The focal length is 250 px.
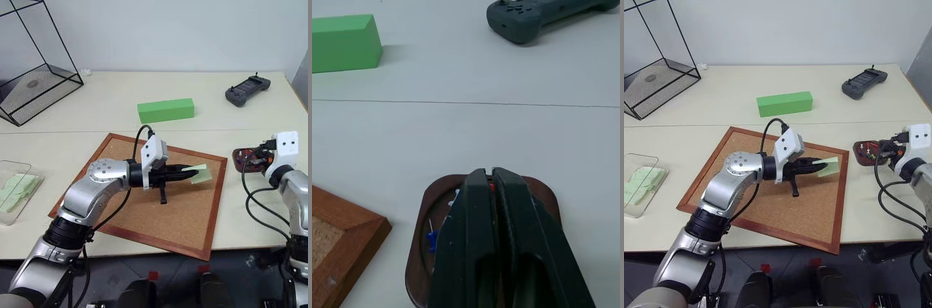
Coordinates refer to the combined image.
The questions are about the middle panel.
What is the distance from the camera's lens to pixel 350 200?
0.608 ft

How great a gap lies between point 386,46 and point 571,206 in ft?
1.079

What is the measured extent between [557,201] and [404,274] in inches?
4.28

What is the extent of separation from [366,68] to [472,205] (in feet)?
1.018

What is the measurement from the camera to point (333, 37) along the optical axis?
293 mm

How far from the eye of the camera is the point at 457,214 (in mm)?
70

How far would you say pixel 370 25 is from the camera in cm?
31.0

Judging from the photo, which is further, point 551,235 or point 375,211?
point 375,211

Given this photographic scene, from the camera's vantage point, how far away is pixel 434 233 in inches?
6.00

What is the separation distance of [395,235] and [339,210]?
4.2cm

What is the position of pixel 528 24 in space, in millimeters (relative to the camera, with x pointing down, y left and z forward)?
(-158, -76, 307)

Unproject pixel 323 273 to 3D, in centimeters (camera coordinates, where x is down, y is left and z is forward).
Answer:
(6.8, 8.1, 14.2)

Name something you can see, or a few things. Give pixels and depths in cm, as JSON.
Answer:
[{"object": "tray", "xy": [543, 193], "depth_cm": 16.6}]

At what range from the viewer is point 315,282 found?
13.9cm

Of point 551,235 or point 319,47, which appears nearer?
point 551,235

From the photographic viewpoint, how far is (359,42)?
301 mm

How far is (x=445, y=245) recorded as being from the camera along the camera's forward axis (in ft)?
0.201

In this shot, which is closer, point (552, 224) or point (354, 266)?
point (552, 224)
